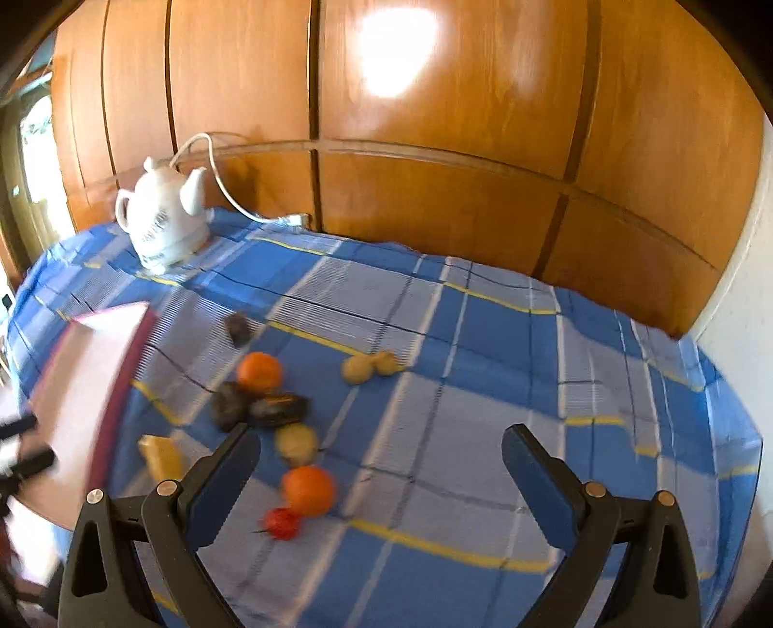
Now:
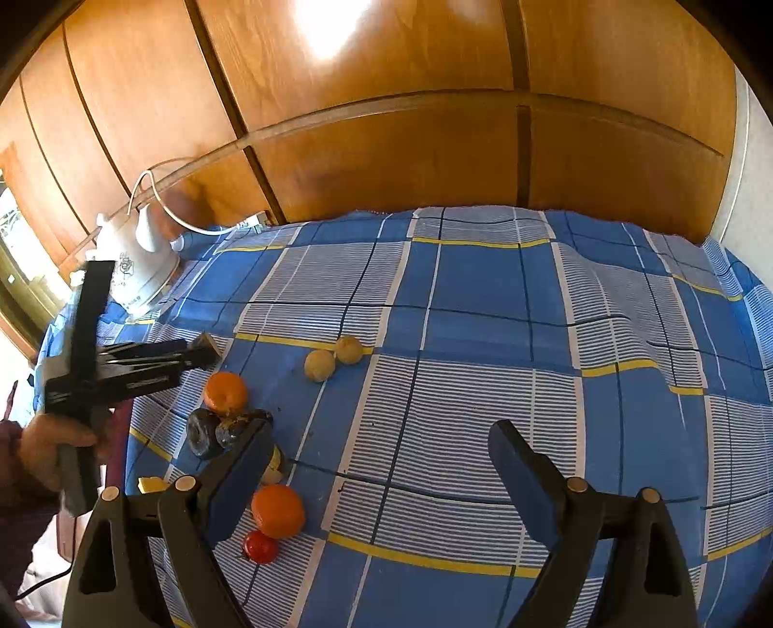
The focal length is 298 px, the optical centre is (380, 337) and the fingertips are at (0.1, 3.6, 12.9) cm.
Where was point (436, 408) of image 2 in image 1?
[454, 426]
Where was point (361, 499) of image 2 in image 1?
[384, 490]
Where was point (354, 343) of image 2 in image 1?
[390, 359]
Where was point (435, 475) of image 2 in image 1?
[450, 478]
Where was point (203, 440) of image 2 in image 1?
[230, 411]
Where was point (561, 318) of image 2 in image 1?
[555, 375]
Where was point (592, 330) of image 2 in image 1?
[578, 389]
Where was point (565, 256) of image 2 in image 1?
[566, 328]
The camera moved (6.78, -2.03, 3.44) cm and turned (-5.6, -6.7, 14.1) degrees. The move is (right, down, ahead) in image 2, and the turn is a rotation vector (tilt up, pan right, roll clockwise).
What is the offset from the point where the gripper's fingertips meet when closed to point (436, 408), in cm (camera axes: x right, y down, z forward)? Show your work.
In image 1: (454, 426)
Lens distortion: small
With the camera's turn undone = (454, 426) rotated by (5.6, 6.7, -14.1) degrees = (507, 373)
Disparity in x = 507 - 436 = 71 px
Pixels from centre = 507 - 380 = 127 px
Depth = (focal length * move right - pixels from centre * move ahead) / disparity = (298 * 6.78 - 127 * 3.44) / 71 = (2020.44 - 436.88) / 71 = 1583.56 / 71 = 22.3 cm
Right of the camera ~ 4.4 cm
Down from the camera ~ 5.5 cm
Offset = (right, down, depth) - fingertips = (4.4, 5.5, 22.3) - (0.1, 3.6, 12.9) = (4.3, 1.9, 9.4) cm
Between the fingers? no
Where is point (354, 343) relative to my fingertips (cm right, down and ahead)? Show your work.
In image 1: (390, 359)
Lens distortion: small
With the camera's turn undone = (390, 359) rotated by (5.6, 6.7, -14.1) degrees = (426, 323)
Disparity in x = 426 - 354 = 72 px
Pixels from centre = 426 - 380 = 46 px
Depth = (focal length * move right - pixels from centre * move ahead) / disparity = (298 * 6.78 - 46 * 3.44) / 72 = (2020.44 - 158.24) / 72 = 1862.2 / 72 = 25.9 cm
Right of the camera = (x - centre x) * depth / focal length = (354 - 380) * 25.9 / 298 = -2.3 cm
Down from the camera = (y - centre y) * depth / focal length = (343 - 337) * 25.9 / 298 = 0.5 cm
Offset = (right, down, depth) - fingertips = (-2.3, 0.5, 25.9) - (0.1, 3.6, 12.9) = (-2.4, -3.1, 13.0) cm
Between the fingers? no
